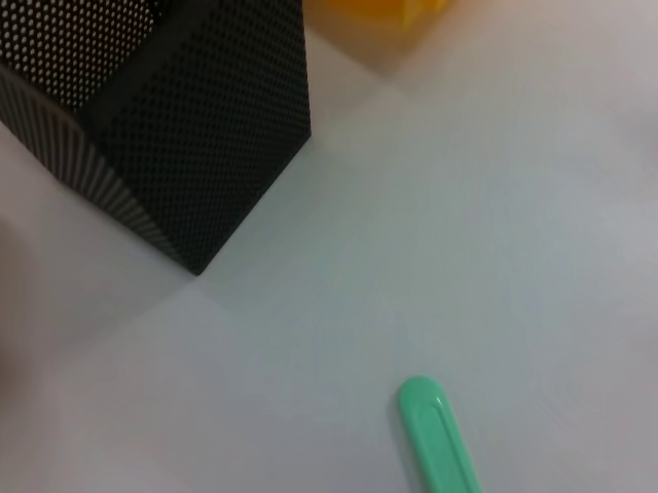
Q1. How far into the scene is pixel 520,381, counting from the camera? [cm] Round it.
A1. about 21 centimetres

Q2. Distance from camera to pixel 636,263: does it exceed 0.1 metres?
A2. yes

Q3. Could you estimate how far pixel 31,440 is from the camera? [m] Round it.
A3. about 0.21 metres

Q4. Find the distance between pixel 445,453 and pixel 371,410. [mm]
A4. about 27 millimetres

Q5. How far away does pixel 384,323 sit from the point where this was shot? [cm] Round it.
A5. about 22 centimetres

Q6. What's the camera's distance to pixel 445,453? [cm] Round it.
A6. about 20 centimetres

